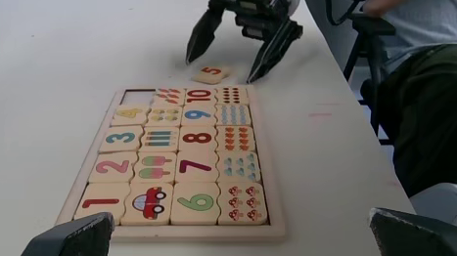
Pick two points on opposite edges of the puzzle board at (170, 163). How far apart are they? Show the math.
Physical size: about 12.9 cm
Endpoints: (83, 163), (271, 163)
Apparent size = 271 - 83 = 188 px
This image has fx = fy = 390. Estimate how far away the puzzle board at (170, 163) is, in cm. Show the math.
Distance = focal length * physical size / apparent size = 390 * 12.9 / 188 = 26.8 cm
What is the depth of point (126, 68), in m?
0.410
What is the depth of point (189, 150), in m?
0.272
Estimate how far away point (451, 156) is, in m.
0.857
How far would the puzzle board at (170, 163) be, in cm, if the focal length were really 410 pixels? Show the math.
Distance = focal length * physical size / apparent size = 410 * 12.9 / 188 = 28.1 cm
